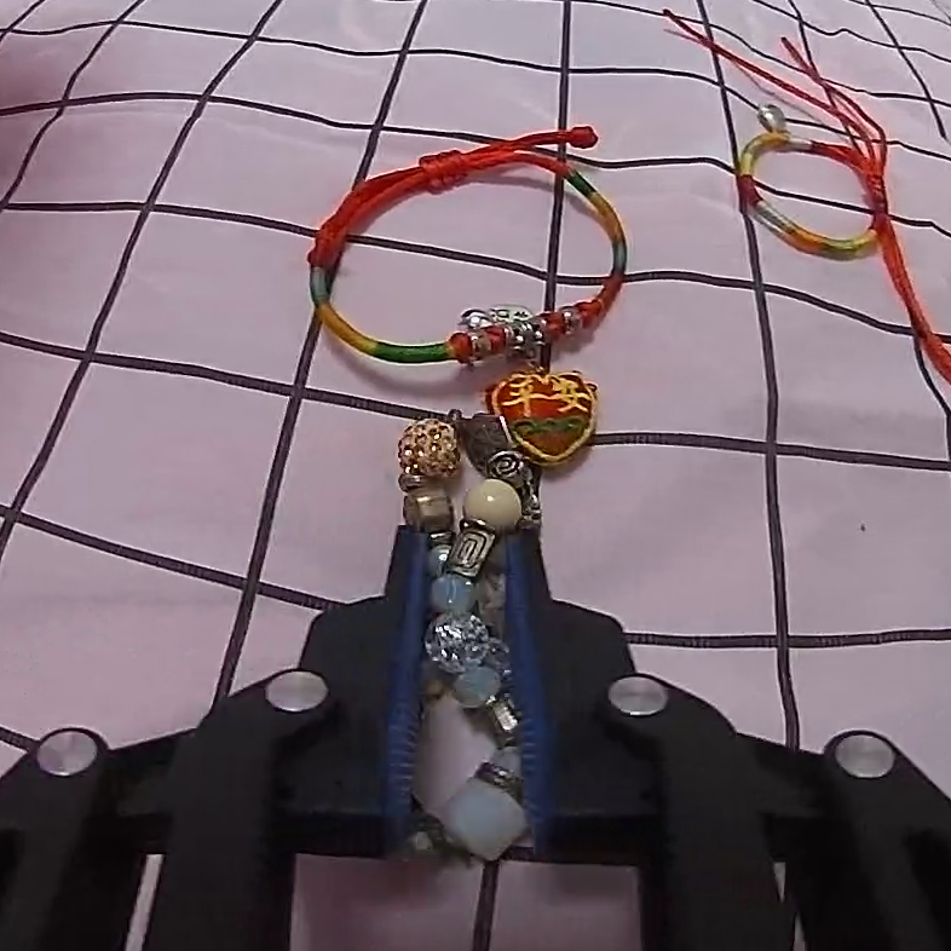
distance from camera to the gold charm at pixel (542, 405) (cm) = 13.5
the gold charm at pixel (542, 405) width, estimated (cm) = 1.8
